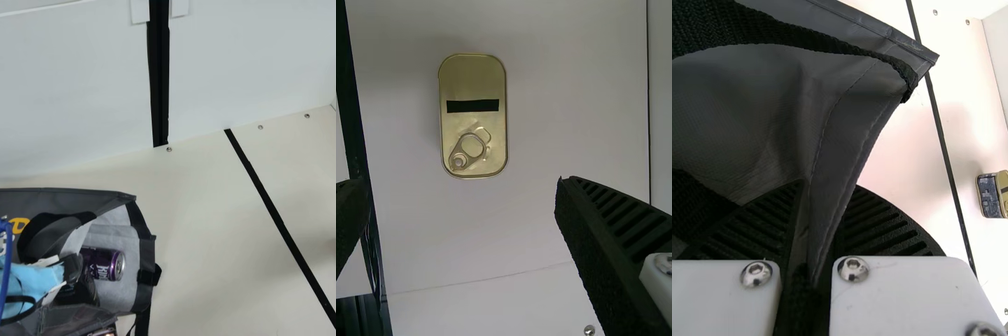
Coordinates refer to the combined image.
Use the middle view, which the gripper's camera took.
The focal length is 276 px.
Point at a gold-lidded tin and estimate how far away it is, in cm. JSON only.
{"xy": [473, 129], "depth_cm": 22.8}
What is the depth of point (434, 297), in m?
0.285
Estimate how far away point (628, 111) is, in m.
0.299
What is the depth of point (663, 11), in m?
0.279
